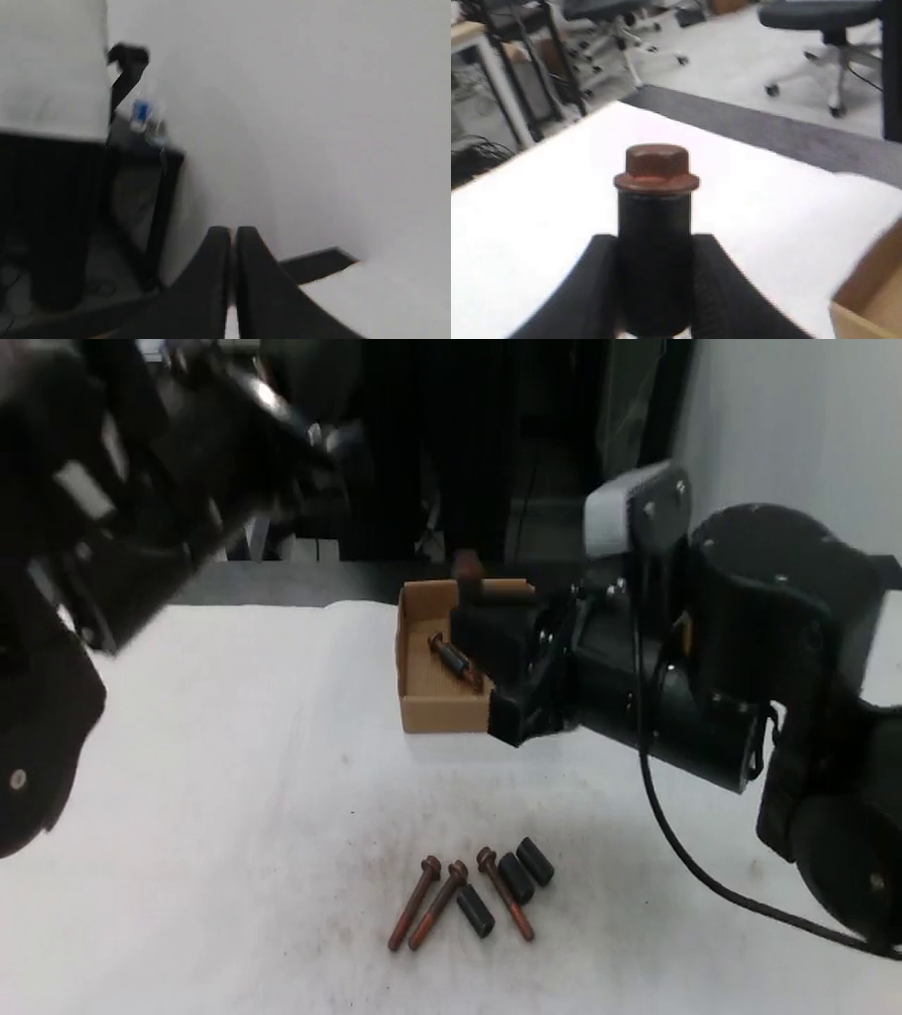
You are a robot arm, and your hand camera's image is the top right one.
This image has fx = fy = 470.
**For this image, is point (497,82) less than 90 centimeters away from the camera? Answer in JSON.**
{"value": false}

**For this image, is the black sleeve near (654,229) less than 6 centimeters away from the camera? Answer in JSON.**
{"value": false}

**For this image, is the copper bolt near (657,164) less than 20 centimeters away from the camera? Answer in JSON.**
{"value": true}

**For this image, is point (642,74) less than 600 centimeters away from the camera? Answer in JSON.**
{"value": true}

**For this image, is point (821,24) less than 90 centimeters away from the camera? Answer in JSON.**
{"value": false}

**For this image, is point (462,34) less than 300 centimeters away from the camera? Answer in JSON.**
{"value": true}

